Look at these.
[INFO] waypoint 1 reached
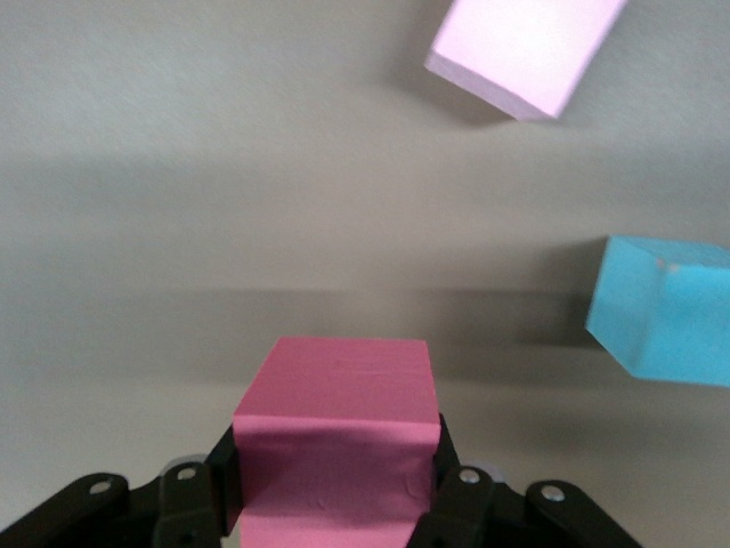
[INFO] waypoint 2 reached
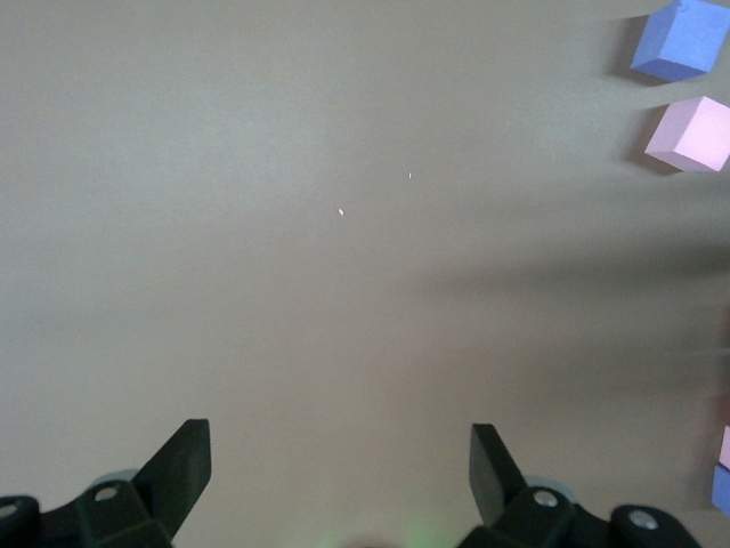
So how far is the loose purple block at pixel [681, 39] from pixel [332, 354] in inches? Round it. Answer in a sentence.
Between the loose purple block at pixel [681, 39] and pixel [332, 354], the distance is 22 inches.

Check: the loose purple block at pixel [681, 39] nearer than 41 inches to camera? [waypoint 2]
yes

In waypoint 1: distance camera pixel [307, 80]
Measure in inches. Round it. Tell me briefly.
Measured from the camera, pixel [307, 80] is 10 inches away.

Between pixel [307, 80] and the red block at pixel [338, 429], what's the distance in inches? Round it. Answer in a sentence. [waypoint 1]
The actual distance between pixel [307, 80] and the red block at pixel [338, 429] is close to 8 inches.

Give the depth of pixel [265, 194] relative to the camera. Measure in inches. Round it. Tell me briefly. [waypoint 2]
Pixel [265, 194] lies at roughly 23 inches from the camera.

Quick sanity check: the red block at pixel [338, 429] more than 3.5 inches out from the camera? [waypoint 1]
yes

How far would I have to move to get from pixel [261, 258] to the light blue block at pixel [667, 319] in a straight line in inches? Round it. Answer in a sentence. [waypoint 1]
distance from pixel [261, 258] to the light blue block at pixel [667, 319] is roughly 9 inches

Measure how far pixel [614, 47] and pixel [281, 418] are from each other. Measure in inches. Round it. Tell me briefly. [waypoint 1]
Straight-line distance, pixel [614, 47] to pixel [281, 418]: 10 inches.

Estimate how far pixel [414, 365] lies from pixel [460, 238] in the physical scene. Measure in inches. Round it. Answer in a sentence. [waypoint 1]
The actual distance between pixel [460, 238] and pixel [414, 365] is close to 5 inches.

